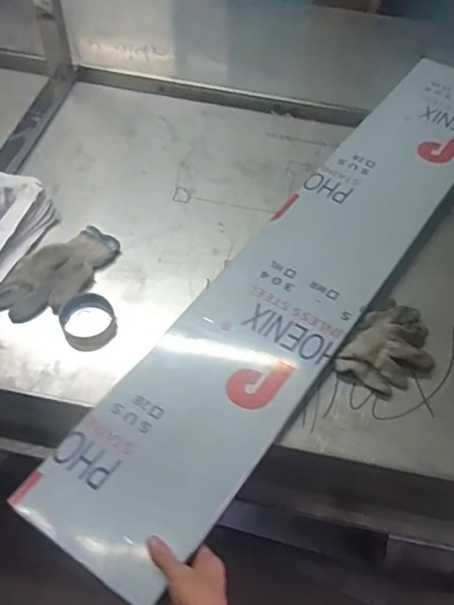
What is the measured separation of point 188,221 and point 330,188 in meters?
0.26

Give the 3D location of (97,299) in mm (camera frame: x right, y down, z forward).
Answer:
(-195, -4, 857)

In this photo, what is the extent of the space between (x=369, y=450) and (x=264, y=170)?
586 mm

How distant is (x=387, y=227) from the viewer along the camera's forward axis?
94.4cm

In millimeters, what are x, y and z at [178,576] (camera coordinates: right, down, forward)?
(-52, 296, 593)

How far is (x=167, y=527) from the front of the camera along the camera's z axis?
650 mm

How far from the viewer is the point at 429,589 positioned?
4.353 feet

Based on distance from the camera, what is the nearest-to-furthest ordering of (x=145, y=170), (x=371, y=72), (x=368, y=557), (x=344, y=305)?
1. (x=344, y=305)
2. (x=145, y=170)
3. (x=368, y=557)
4. (x=371, y=72)

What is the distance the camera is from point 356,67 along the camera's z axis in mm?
1569

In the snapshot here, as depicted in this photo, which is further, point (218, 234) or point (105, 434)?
point (218, 234)

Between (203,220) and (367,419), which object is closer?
(367,419)

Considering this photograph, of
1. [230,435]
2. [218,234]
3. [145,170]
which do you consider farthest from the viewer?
[145,170]

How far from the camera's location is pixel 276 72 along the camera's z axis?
1.66 m

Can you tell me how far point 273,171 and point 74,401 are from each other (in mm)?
577

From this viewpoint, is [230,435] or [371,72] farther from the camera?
[371,72]

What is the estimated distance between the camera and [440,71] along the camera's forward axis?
1228mm

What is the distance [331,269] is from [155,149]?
1.437 ft

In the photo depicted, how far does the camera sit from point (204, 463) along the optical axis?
69.3cm

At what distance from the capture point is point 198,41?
1709 mm

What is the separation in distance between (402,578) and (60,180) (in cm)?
119.2

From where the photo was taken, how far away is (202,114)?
3.880 feet

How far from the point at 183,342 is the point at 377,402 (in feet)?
0.94

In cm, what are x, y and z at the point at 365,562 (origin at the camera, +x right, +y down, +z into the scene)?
(34.3, 64.5, 135.9)
